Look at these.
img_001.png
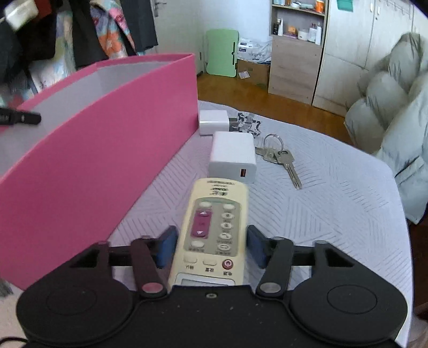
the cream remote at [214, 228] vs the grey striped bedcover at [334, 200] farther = the grey striped bedcover
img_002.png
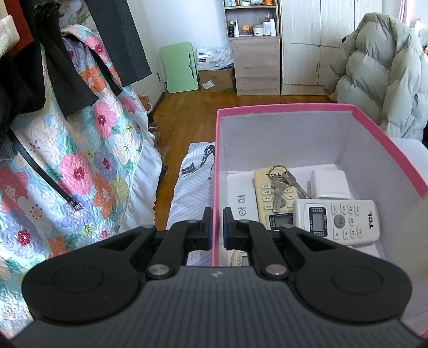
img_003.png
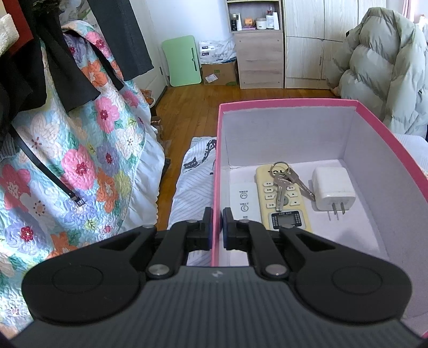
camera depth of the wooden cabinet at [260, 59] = 1.677 metres
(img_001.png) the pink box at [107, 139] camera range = 0.130 metres
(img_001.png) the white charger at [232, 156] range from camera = 0.193 metres
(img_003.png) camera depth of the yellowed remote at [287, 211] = 0.220 metres
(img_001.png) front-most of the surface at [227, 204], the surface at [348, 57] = the surface at [227, 204]
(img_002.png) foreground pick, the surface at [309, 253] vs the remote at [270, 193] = the surface at [309, 253]
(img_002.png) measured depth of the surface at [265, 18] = 1.470 metres
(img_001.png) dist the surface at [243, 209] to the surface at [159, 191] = 0.099 metres
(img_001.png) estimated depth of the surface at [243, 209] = 0.138 metres
